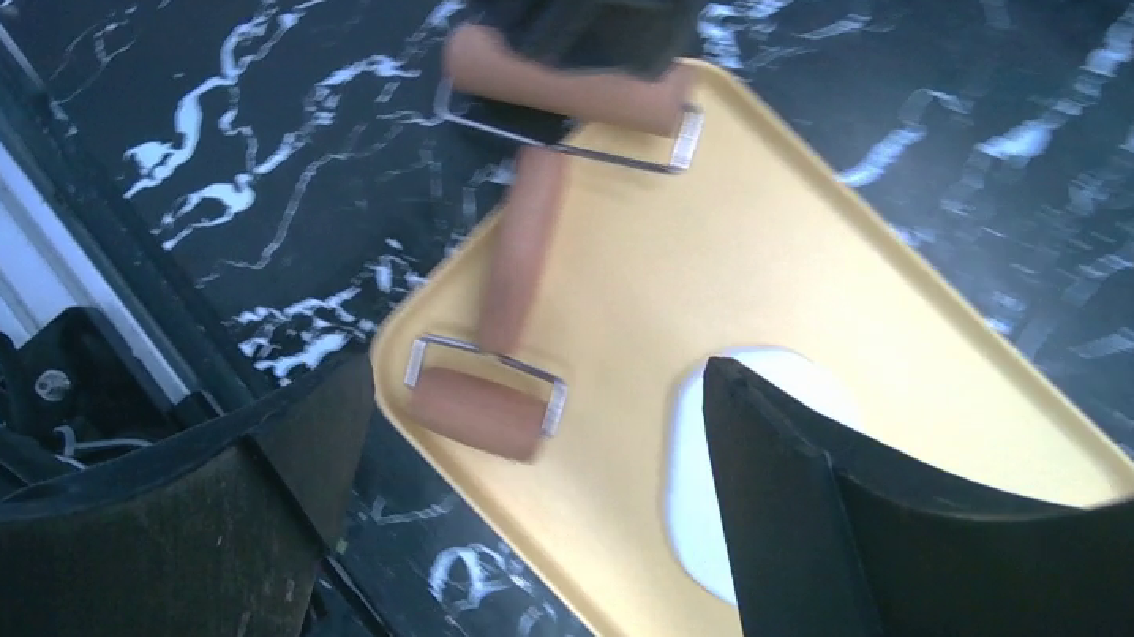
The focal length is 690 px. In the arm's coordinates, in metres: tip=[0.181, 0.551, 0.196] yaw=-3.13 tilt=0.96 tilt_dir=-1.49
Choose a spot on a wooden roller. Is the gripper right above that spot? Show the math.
Wooden roller: pixel (629, 101)
Where the gripper would land: (581, 359)
Offset right in the picture ≈ 0.023 m
Offset up in the picture ≈ 0.105 m
Picture right, in the arm's axes = (cos(yaw), sin(yaw)) = (cos(-3.13), sin(-3.13)) = (-1.000, -0.012)
Picture up, in the arm's axes = (-sin(yaw), cos(yaw)) = (0.012, -1.000)
Move = offset right · picture right + offset up · picture up = 0.023 · (-1.000, -0.012) + 0.105 · (0.012, -1.000) = (-0.022, -0.105) m
New position = tip + move = (0.181, 0.551) + (-0.022, -0.105) = (0.159, 0.446) m
Length of the move = √((-0.022)² + (-0.105)²) = 0.107 m
Lined up (within 0.02 m)? 0.107 ≥ 0.02, so no
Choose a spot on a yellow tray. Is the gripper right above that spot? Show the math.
Yellow tray: pixel (732, 255)
Where the gripper would land: (581, 359)
Offset right in the picture ≈ 0.071 m
Offset up in the picture ≈ 0.048 m
Picture right, in the arm's axes = (cos(yaw), sin(yaw)) = (cos(-3.13), sin(-3.13)) = (-1.000, -0.012)
Picture up, in the arm's axes = (-sin(yaw), cos(yaw)) = (0.012, -1.000)
Move = offset right · picture right + offset up · picture up = 0.071 · (-1.000, -0.012) + 0.048 · (0.012, -1.000) = (-0.070, -0.049) m
New position = tip + move = (0.181, 0.551) + (-0.070, -0.049) = (0.111, 0.502) m
Length of the move = √((-0.070)² + (-0.049)²) = 0.085 m
Lined up (within 0.02 m)? 0.085 ≥ 0.02, so no
